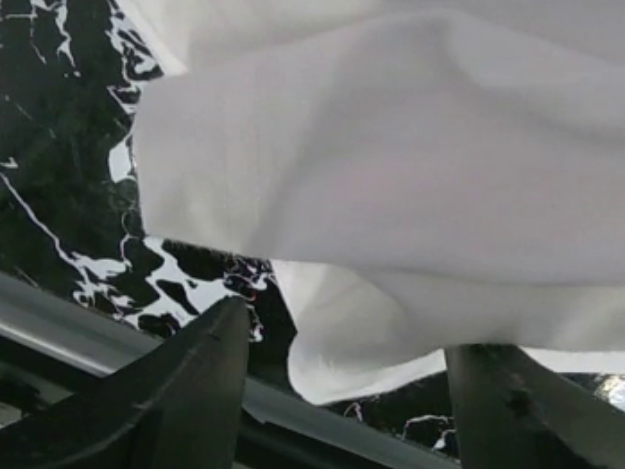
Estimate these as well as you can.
> Where is the white cloth at (557,76) left-right relative to the gripper fingers, and how far? Answer in inches.
1.4 right
> How much farther forward along the tool axis is the white cloth at (557,76) than the fingertips? Answer in inches.
0.6
